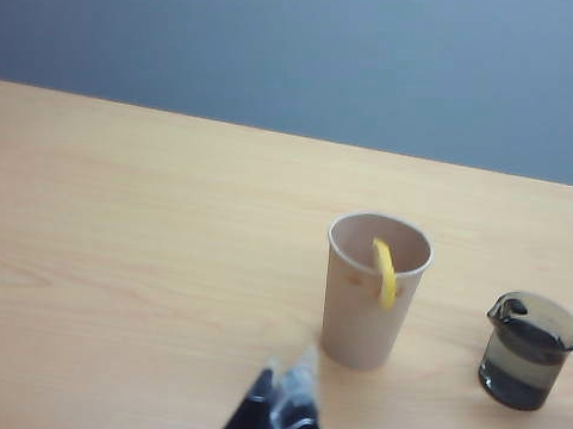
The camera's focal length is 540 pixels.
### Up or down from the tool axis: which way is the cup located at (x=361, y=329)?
Down.

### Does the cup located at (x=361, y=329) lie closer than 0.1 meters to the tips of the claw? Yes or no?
No.

